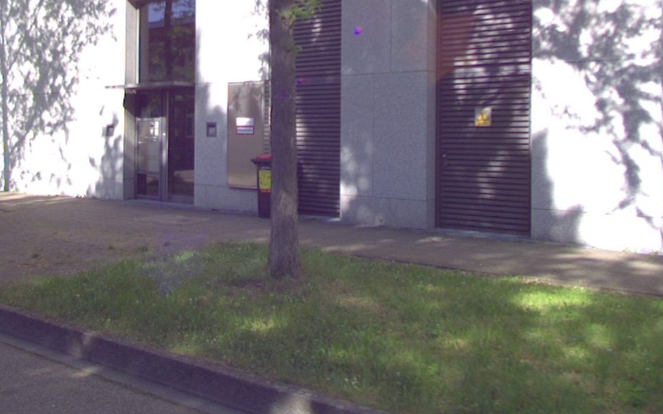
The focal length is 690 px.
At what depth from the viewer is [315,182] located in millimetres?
12004

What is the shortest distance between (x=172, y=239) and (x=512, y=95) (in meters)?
5.26

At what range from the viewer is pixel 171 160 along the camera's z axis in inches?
546

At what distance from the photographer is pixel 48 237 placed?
10.2 m

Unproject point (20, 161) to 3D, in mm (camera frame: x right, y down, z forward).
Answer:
(-7709, -1028, 16309)

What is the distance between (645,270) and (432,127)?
3.41 m

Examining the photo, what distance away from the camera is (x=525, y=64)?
32.7 ft

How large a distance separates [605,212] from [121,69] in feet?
31.5

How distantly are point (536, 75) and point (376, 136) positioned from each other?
2448 mm

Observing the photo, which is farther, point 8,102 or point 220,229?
point 8,102

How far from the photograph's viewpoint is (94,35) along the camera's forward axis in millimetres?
14536

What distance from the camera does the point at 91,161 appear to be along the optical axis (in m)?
14.8

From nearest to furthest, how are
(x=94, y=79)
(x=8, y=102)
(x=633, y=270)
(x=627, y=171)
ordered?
(x=633, y=270)
(x=627, y=171)
(x=94, y=79)
(x=8, y=102)

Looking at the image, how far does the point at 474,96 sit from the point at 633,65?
83.1 inches

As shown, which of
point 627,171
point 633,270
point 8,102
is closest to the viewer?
point 633,270

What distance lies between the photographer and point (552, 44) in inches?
374

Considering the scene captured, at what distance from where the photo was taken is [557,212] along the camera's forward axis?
967 cm

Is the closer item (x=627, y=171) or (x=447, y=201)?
(x=627, y=171)

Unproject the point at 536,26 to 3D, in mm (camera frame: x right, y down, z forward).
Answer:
(2711, -2365, 9565)

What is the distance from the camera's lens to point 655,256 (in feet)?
29.7

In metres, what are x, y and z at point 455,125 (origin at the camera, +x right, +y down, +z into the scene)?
(1.81, -1.19, 10.62)

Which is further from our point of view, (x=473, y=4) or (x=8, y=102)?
(x=8, y=102)

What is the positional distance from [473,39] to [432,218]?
8.56ft
